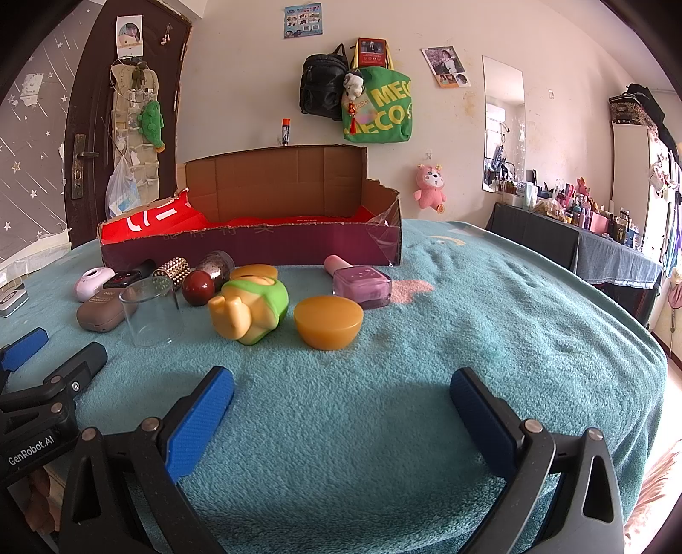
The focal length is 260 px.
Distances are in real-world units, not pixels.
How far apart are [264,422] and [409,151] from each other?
137.1 cm

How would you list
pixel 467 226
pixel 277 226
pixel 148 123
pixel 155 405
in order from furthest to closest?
pixel 148 123 → pixel 467 226 → pixel 277 226 → pixel 155 405

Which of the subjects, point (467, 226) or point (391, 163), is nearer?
point (467, 226)

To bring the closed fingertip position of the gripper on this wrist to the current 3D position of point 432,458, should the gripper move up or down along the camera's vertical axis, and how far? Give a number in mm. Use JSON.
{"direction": "down", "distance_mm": 21}

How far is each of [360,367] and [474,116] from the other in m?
1.534

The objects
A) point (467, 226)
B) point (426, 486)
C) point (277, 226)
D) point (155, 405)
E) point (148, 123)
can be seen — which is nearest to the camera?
point (426, 486)

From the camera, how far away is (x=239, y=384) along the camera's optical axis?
0.108 meters

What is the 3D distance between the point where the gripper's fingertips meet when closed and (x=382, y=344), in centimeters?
2.4

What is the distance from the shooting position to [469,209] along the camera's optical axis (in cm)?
127.4

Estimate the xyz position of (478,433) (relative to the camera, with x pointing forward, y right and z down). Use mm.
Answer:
(74, 48, 49)

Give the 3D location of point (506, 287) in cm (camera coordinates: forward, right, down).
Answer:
(21.1, 15.5, -0.8)

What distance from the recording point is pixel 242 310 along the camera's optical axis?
12.3 centimetres

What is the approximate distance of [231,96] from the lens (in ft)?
3.313

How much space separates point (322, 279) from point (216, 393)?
0.478 ft

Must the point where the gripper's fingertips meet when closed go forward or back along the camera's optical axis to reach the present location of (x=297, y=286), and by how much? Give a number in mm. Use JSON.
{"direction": "forward", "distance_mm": 78}

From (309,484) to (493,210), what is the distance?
5.147 ft

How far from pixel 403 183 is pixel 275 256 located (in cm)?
118.6

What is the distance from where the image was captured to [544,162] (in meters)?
1.100

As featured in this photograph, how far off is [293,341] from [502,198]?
1.534 meters

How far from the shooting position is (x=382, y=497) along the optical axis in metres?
0.063

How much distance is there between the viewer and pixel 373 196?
0.352 metres

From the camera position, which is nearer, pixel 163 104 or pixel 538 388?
pixel 538 388

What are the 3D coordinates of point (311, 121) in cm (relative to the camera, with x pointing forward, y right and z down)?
(109.4, -15.2, -87.3)

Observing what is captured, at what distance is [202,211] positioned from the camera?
44.8 centimetres

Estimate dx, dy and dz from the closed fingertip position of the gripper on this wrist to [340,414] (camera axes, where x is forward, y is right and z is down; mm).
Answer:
(-33, -2, 10)

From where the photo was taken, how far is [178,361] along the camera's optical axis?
11.7cm

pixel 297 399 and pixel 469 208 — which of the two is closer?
pixel 297 399
